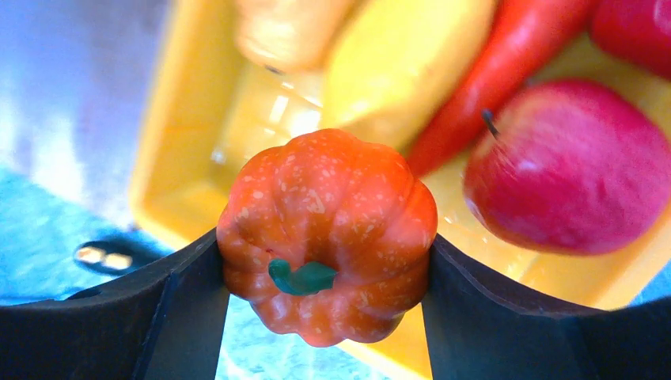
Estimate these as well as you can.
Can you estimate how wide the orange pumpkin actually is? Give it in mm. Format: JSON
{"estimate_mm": 68}

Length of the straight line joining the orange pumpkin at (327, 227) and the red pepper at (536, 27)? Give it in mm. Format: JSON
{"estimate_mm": 127}

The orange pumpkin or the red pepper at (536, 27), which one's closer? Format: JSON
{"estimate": "orange pumpkin"}

